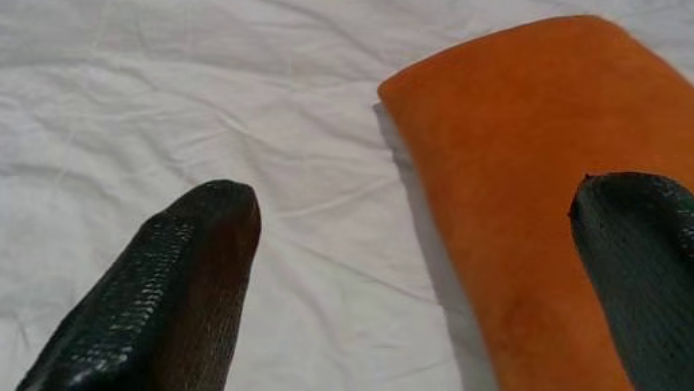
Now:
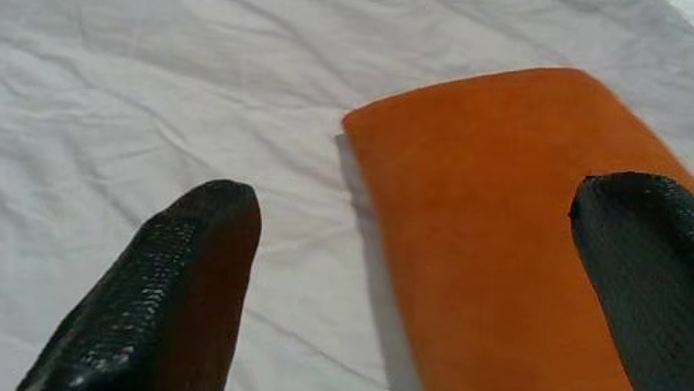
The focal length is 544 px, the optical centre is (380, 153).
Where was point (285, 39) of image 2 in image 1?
[320, 29]
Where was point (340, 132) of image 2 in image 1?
[377, 101]
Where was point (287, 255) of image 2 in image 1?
[341, 207]
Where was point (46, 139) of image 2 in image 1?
[127, 135]
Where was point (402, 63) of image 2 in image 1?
[429, 36]
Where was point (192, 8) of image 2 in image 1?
[235, 13]
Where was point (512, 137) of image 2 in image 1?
[527, 77]
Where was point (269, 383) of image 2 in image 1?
[335, 308]
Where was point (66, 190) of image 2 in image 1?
[149, 174]
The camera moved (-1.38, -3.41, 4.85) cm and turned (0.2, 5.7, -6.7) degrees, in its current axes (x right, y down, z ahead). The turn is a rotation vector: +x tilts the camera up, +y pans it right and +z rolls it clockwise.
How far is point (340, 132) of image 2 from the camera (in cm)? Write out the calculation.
Match in image 1: (377, 101)
Lens distortion: small
With the camera's turn undone = (377, 101) rotated by (-0.2, -5.7, 6.7) degrees = (329, 99)
Parallax in y = 99 - 132 = -33 px
Pixels from centre = 99 - 153 = -54 px
Depth = (focal length × move down - pixels from centre × move ahead) / parallax = (544 × (-3.41) - (-54) × 4.85) / (-33) = (-1855.04 - (-261.9)) / (-33) = -1593.14 / (-33) = 48.3 cm
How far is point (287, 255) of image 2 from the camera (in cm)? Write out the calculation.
Match in image 1: (341, 207)
Lens distortion: small
With the camera's turn undone = (341, 207) rotated by (-0.2, -5.7, 6.7) degrees = (280, 201)
Parallax in y = 201 - 255 = -54 px
Pixels from centre = 201 - 153 = 48 px
Depth = (focal length × move down - pixels from centre × move ahead) / parallax = (544 × (-3.41) - 48 × 4.85) / (-54) = (-1855.04 - 232.8) / (-54) = -2087.84 / (-54) = 38.7 cm
